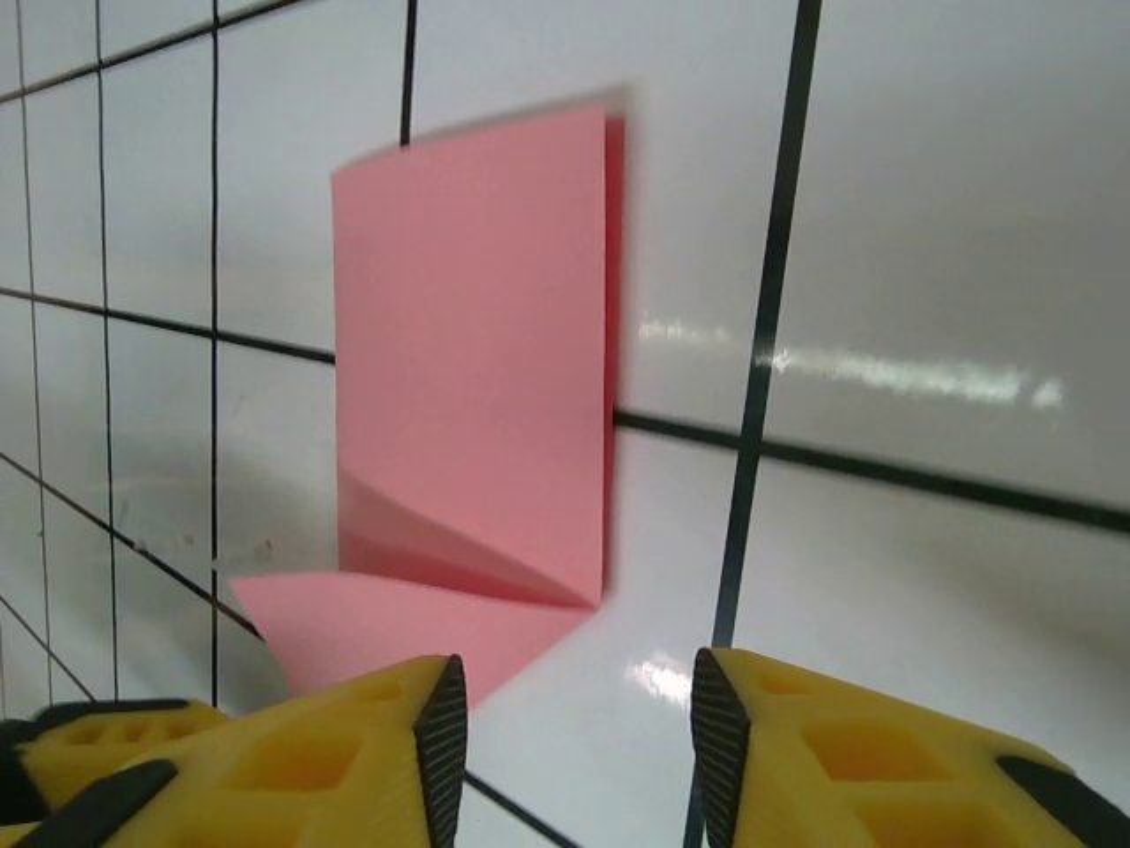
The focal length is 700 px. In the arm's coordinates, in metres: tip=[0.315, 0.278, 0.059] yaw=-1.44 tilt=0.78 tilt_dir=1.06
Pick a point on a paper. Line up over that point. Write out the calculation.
Paper: at (477, 239)
Where the gripper would land: (731, 609)
Error right in the picture: about -0.061 m
Error up in the picture: about 0.077 m
Picture right, in the arm's axes = (cos(yaw), sin(yaw)) = (cos(-1.44), sin(-1.44)) = (0.130, -0.991)
Picture up, in the arm's axes = (-sin(yaw), cos(yaw)) = (0.991, 0.130)
Move = error right * picture right + error up * picture up = -0.061 * (0.130, -0.991) + 0.077 * (0.991, 0.130) = (0.068, 0.070) m
Target = tip + move = (0.315, 0.278) + (0.068, 0.070) = (0.383, 0.348) m
Distance to move = sqrt(0.068^2 + 0.070^2) = 0.098 m
Lined up before moving (within 0.02 m)? 0.098 >= 0.02, so no
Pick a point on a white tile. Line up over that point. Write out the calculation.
White tile: at (950, 340)
Where the gripper would land: (731, 609)
Error right in the picture: about 0.036 m
Error up in the picture: about 0.047 m
Picture right, in the arm's axes = (cos(yaw), sin(yaw)) = (cos(-1.44), sin(-1.44)) = (0.130, -0.991)
Picture up, in the arm's axes = (-sin(yaw), cos(yaw)) = (0.991, 0.130)
Move = error right * picture right + error up * picture up = 0.036 * (0.130, -0.991) + 0.047 * (0.991, 0.130) = (0.051, -0.030) m
Target = tip + move = (0.315, 0.278) + (0.051, -0.030) = (0.366, 0.248) m
Distance to move = sqrt(0.051^2 + (-0.030)^2) = 0.059 m
Lined up before moving (within 0.02 m)? 0.059 >= 0.02, so no
